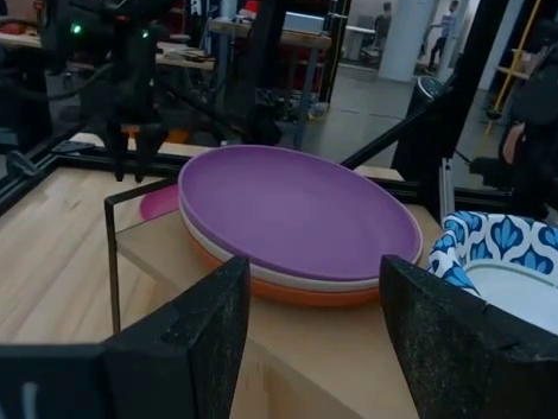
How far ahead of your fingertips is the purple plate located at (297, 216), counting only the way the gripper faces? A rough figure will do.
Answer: Moving straight along its axis, the tool tip reaches the level of the purple plate located at (297, 216) after 9 inches.
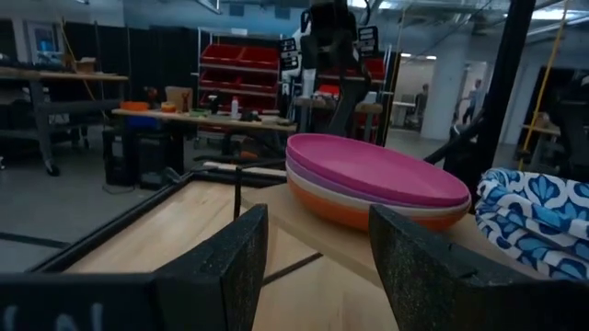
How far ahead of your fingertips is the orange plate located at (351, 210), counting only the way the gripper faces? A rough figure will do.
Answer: Moving straight along its axis, the tool tip reaches the level of the orange plate located at (351, 210) after 5 inches.
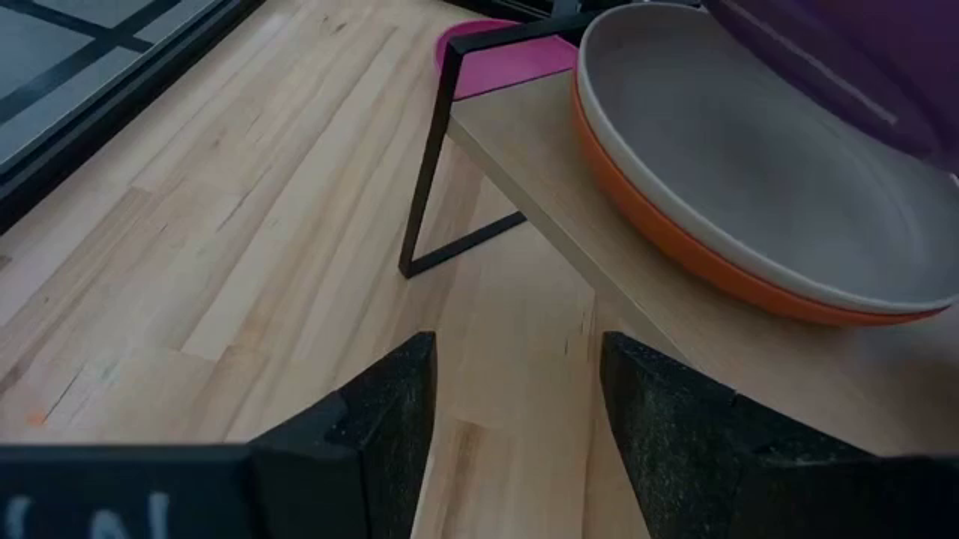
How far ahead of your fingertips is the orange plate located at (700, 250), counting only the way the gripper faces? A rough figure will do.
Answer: Moving straight along its axis, the tool tip reaches the level of the orange plate located at (700, 250) after 3 inches.
